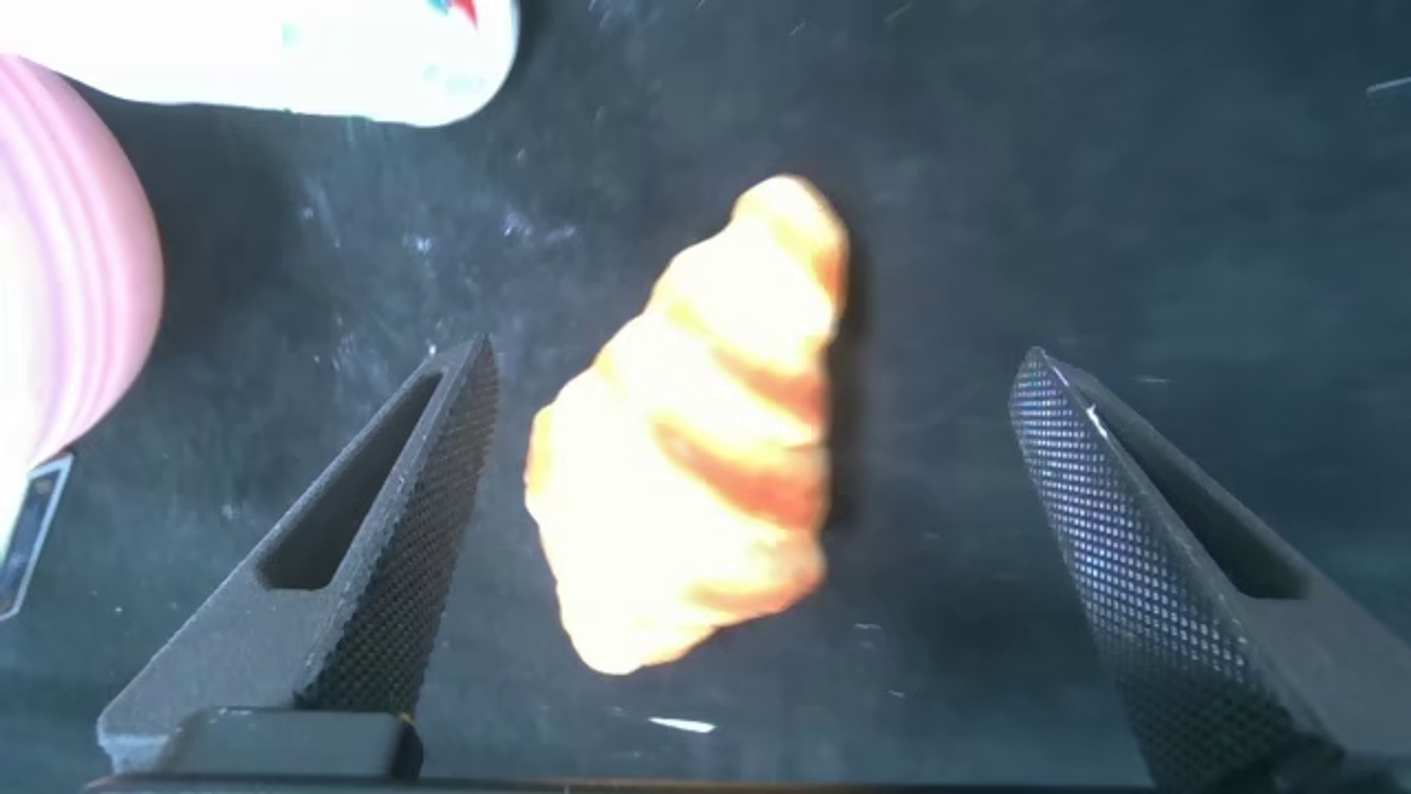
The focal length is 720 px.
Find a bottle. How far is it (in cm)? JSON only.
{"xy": [404, 62], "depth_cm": 15.0}
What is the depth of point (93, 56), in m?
0.108
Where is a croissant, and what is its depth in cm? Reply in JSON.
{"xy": [677, 453], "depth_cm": 16.9}
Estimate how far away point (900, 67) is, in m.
0.170
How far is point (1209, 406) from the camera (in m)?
0.177
